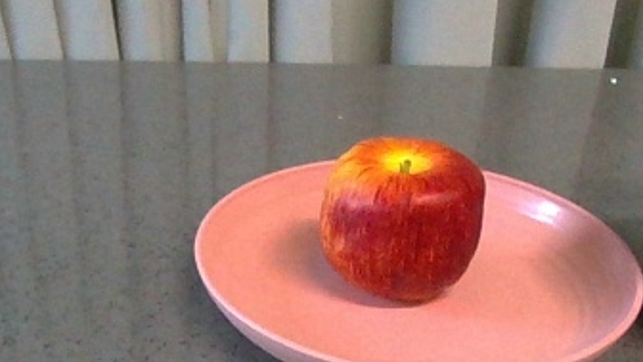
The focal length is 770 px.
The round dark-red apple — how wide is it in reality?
The round dark-red apple has a width of 6.8cm.
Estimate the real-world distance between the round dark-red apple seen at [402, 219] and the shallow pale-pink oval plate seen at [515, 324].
The distance of the round dark-red apple from the shallow pale-pink oval plate is about 7.4cm.
